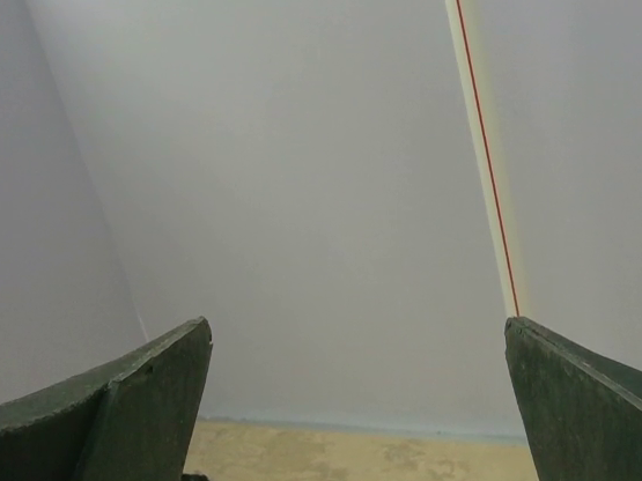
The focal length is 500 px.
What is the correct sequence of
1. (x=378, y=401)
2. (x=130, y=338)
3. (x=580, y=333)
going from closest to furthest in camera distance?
(x=580, y=333), (x=378, y=401), (x=130, y=338)

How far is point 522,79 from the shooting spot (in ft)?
1.808

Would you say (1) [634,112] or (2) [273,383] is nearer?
(1) [634,112]

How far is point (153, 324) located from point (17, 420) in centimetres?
97.8

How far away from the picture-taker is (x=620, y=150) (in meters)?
0.526

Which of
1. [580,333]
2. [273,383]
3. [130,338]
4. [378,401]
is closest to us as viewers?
[580,333]

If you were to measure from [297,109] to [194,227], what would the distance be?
290 millimetres

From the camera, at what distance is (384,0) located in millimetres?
594

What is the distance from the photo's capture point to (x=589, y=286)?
589 mm

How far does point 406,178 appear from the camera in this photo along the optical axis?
0.656 m

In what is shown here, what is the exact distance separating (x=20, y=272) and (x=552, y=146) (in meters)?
0.813

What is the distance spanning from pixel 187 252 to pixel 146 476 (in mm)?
809

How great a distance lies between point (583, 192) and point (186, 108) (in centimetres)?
57.8

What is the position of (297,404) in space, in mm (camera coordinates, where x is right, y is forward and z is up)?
(-39, 888, -287)

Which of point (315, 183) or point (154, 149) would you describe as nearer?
point (315, 183)

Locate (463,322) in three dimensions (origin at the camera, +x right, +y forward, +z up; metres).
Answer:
(0.198, 0.685, -0.113)

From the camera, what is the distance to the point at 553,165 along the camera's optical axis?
1.852 feet

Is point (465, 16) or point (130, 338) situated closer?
point (465, 16)

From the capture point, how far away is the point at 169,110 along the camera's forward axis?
80.6 centimetres

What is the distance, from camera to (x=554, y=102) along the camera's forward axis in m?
0.543

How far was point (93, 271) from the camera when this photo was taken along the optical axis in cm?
94.4

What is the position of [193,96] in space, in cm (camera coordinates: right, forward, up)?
(-19.0, 77.4, 21.7)

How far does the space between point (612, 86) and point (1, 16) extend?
92.4 cm
